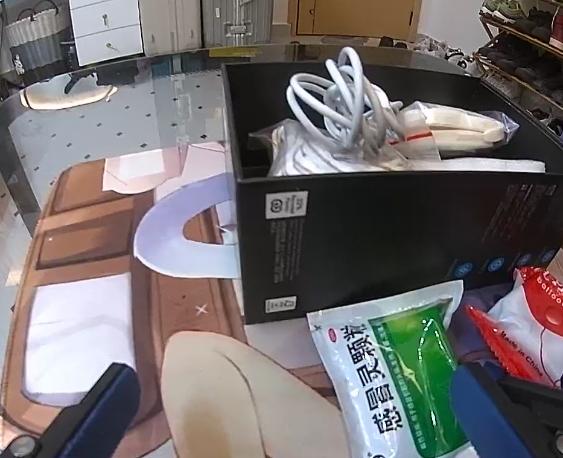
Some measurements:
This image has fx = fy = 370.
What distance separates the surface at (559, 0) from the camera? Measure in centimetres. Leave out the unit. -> 93.5
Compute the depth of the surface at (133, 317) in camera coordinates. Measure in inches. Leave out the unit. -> 6.2
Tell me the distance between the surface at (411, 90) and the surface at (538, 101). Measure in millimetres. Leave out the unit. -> 1633
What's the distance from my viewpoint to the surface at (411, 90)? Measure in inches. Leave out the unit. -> 8.5
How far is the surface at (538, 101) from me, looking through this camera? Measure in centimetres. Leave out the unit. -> 132.4
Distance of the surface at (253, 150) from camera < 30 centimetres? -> yes
